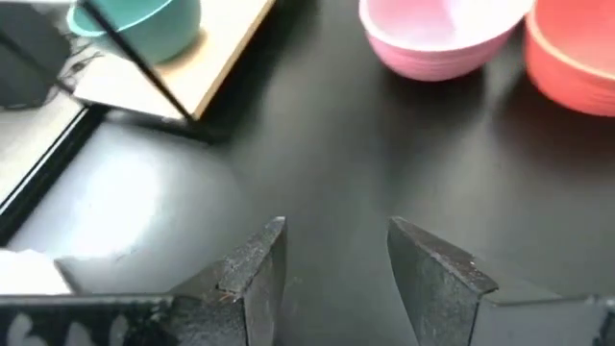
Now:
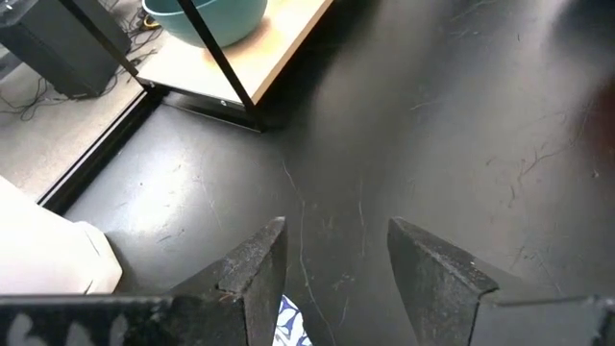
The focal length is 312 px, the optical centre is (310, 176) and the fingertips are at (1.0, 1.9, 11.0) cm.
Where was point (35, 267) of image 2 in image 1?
out of view
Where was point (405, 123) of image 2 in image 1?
[358, 130]
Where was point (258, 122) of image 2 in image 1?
[204, 134]
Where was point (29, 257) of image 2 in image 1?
out of view
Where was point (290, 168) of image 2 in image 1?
[243, 179]
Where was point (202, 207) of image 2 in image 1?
[154, 224]
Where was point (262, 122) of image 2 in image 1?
[208, 134]
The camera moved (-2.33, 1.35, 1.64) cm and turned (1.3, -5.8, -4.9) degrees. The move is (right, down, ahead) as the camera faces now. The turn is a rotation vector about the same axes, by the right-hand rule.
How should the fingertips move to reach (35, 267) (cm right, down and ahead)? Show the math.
In image 1: out of view, so can't triangulate
Estimated depth ≈ 24.2 cm
Right of the camera ≈ -21.6 cm
Down from the camera ≈ 7.2 cm
From the fingertips = (right, down, depth) − fingertips = (-21.6, 7.2, 24.2) − (1.0, 1.9, 11.0) = (-22.6, 5.3, 13.2) cm
Between the fingers? no
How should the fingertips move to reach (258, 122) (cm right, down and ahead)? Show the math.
In image 1: (204, 134)
Lens distortion: small, but the parallax is too slight for a reliable depth
Estimated depth ≈ 34.9 cm
Right of the camera = (x − centre x) × depth / focal length = (258 − 310) × 34.9 / 312 = -5.8 cm
Down from the camera = (y − centre y) × depth / focal length = (122 − 176) × 34.9 / 312 = -6.0 cm
From the fingertips = (right, down, depth) − fingertips = (-5.8, -6.0, 34.9) − (1.0, 1.9, 11.0) = (-6.8, -7.9, 23.9) cm
Between the fingers? no
